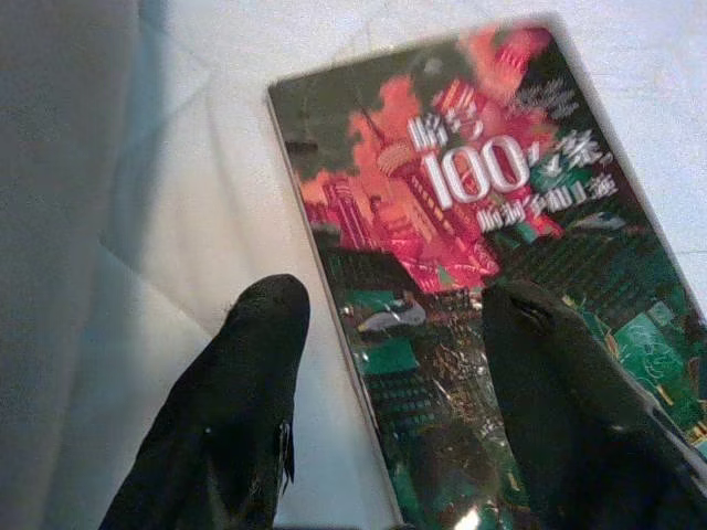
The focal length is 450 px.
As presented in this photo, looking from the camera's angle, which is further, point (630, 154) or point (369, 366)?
point (630, 154)

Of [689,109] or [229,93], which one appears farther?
[689,109]

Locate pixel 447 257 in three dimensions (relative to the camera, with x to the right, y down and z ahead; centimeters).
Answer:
(3.5, -0.4, 17.3)

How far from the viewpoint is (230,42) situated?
0.639 feet

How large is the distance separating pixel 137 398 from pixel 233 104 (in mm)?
118

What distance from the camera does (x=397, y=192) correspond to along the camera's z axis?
0.179 meters

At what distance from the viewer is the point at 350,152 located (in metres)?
0.181

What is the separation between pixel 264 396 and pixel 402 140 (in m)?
0.143

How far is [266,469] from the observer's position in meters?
0.069

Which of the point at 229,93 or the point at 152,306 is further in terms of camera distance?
the point at 229,93

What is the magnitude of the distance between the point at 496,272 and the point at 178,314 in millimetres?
118

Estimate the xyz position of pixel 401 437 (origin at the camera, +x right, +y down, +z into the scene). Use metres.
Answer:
(0.015, 0.058, 0.153)

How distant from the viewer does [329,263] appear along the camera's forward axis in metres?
0.167

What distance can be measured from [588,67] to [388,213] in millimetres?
131

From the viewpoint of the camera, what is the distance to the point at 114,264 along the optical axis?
15.9cm

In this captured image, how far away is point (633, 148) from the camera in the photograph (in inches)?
8.02

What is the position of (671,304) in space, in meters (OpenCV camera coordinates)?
(0.126, 0.015, 0.179)

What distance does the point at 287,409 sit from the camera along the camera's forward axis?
7.9cm

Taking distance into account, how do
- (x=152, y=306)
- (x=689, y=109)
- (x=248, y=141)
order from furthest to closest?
(x=689, y=109) > (x=248, y=141) > (x=152, y=306)

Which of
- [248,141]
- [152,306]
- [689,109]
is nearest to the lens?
[152,306]

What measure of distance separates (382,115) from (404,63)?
3.1 cm

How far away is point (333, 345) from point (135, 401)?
67mm

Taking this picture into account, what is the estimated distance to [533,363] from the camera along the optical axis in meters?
0.074
